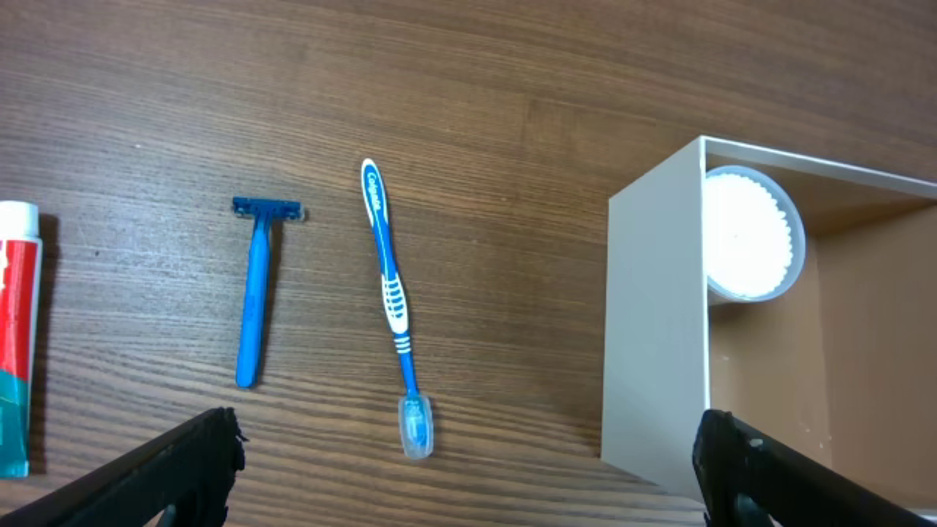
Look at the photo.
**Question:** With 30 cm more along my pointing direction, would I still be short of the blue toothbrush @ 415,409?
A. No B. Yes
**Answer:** A.

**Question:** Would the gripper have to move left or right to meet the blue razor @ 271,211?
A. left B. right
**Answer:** A.

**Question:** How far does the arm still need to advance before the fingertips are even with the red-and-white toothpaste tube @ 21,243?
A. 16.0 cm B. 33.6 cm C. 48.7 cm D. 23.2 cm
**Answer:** A.

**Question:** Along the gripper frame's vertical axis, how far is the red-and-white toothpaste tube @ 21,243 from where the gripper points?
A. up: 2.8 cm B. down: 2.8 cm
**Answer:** B.

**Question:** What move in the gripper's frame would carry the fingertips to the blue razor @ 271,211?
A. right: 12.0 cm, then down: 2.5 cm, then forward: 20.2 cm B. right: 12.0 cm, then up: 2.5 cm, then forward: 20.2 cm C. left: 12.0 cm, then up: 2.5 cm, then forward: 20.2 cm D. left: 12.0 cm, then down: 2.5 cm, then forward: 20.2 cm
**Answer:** D.

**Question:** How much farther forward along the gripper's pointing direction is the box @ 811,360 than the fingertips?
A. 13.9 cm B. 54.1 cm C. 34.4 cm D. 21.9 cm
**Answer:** D.

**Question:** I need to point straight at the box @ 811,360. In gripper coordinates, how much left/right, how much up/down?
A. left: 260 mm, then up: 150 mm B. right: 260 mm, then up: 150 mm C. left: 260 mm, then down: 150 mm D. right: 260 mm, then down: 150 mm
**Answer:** D.

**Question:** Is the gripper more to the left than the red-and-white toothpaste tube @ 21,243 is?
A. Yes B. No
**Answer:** B.

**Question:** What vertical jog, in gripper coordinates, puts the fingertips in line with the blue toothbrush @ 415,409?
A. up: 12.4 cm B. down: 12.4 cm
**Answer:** B.

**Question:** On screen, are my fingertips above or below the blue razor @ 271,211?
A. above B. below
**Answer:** B.

